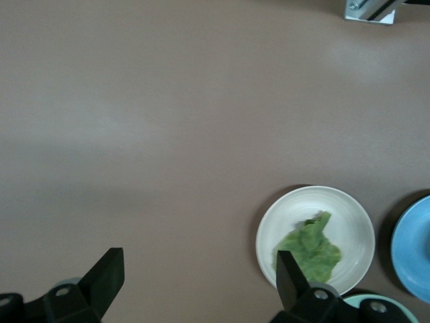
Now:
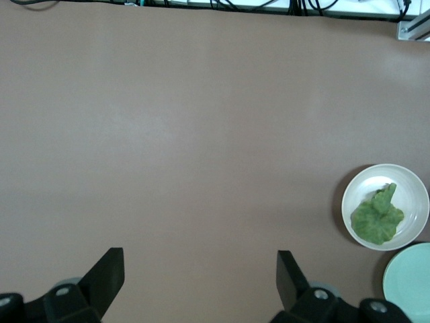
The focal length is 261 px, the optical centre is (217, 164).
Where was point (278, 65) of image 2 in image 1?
[184, 45]
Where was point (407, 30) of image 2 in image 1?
[357, 6]
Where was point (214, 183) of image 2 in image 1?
[95, 197]
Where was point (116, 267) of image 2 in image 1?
on the gripper
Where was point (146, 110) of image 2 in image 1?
[10, 96]
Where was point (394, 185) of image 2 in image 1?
[328, 215]
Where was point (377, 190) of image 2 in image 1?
[307, 221]
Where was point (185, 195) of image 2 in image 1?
[57, 211]
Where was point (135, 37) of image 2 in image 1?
out of view
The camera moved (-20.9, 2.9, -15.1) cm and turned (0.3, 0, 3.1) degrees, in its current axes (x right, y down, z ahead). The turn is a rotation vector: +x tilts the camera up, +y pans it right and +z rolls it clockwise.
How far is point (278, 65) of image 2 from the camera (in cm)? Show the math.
Same point in image 1: (184, 45)
Lens distortion: small
Without the rotation = (184, 45) rotated by (-0.3, 0, -3.1) degrees = (178, 49)
Disparity in x = 178 - 278 = -100 px
Pixels from centre = 178 - 217 = -39 px
Depth = (focal length · move right - pixels from centre · move ahead) / disparity = (261 · (-20.9) - (-39) · (-15.1)) / (-100) = (-5454.9 - 588.9) / (-100) = -6043.8 / (-100) = 60.4 cm
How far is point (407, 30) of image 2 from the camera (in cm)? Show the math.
Same point in image 1: (357, 6)
Lens distortion: small
Without the rotation = (357, 6) rotated by (-0.3, 0, -3.1) degrees = (348, 1)
Disparity in x = 348 - 407 = -59 px
Pixels from centre = 348 - 217 = 131 px
Depth = (focal length · move right - pixels from centre · move ahead) / disparity = (261 · (-20.9) - 131 · (-15.1)) / (-59) = (-5454.9 - (-1978.1)) / (-59) = -3476.8 / (-59) = 58.9 cm
